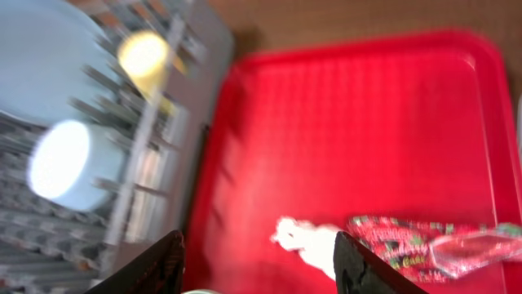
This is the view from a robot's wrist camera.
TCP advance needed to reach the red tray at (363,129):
19cm.
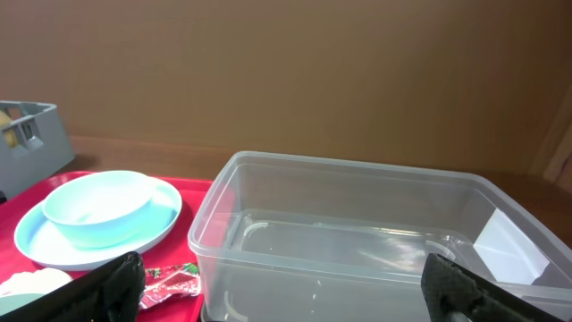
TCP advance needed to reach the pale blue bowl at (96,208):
26cm.
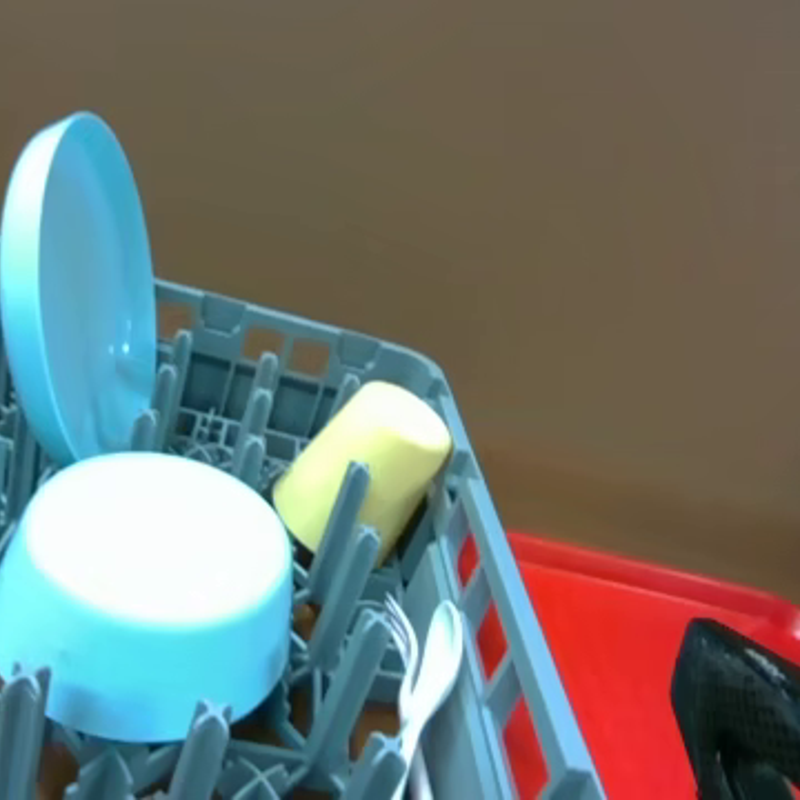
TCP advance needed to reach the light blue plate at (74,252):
31cm.
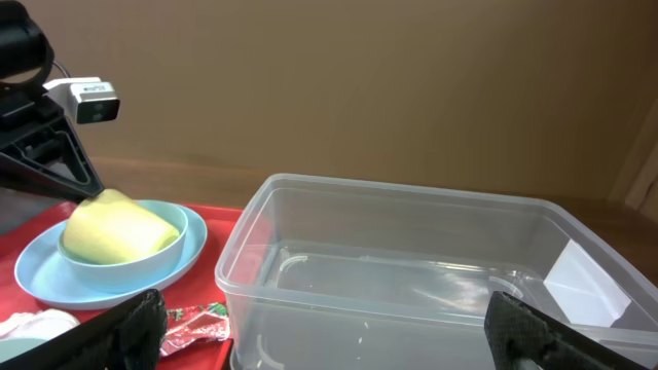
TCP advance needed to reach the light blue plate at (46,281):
18cm.
